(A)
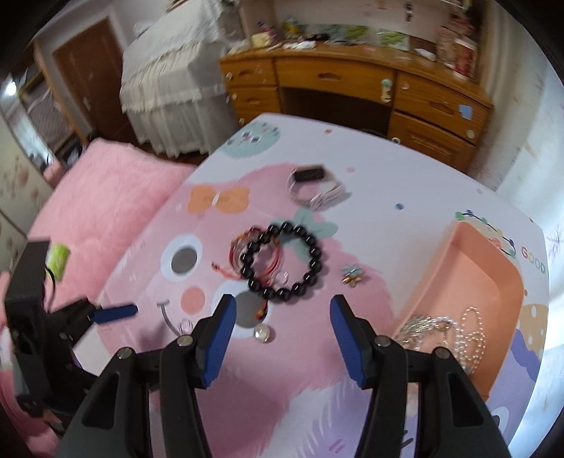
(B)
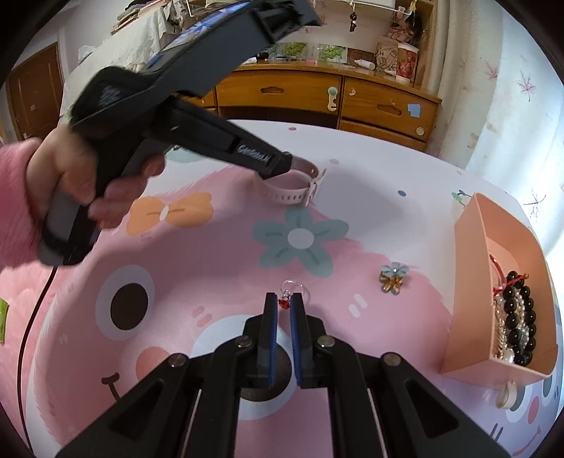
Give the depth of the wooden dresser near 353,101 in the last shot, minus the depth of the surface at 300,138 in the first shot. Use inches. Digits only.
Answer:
9.3
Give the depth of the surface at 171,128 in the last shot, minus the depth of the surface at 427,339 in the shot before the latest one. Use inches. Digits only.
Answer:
-3.6
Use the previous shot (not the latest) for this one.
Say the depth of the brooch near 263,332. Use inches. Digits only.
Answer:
7.8
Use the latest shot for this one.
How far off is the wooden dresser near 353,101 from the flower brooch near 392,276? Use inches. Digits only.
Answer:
27.0
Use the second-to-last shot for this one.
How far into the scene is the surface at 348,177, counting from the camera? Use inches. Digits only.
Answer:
11.3
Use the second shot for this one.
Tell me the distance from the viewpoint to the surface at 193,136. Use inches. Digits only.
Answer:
3.2
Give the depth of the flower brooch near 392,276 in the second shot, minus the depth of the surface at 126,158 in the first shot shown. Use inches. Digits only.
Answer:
-23.4
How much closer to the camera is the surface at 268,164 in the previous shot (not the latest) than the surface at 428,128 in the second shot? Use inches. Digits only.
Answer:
8.6
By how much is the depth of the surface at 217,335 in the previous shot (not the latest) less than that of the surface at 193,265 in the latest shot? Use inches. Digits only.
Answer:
2.9
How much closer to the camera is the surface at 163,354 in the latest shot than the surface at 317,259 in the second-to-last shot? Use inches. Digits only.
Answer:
4.1
